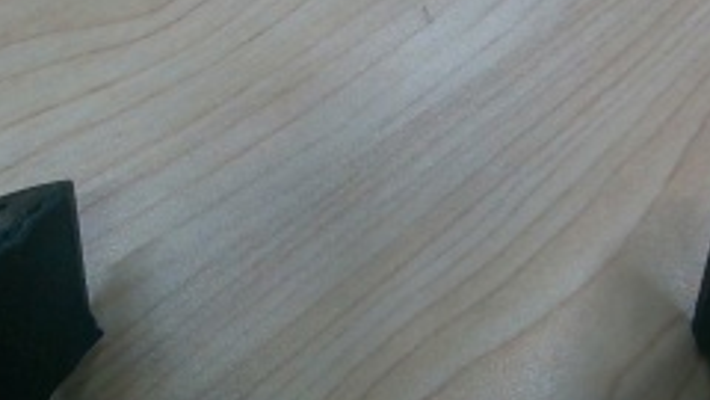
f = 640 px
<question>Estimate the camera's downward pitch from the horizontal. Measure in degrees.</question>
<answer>66</answer>
